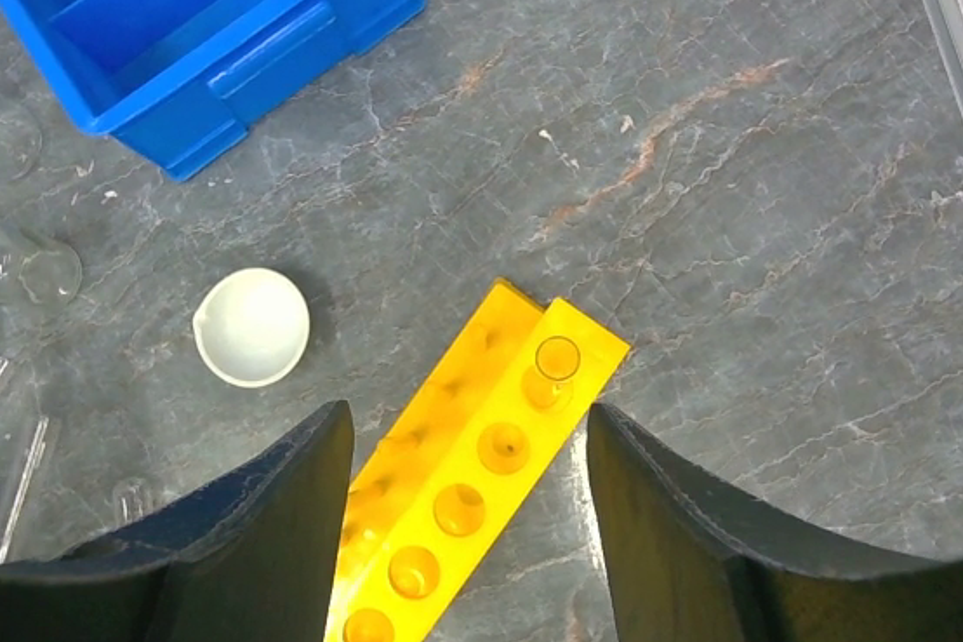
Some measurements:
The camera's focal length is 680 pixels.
1. What distance is the small white domed dish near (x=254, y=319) from the robot's fingertips?
It's 10.4 inches.
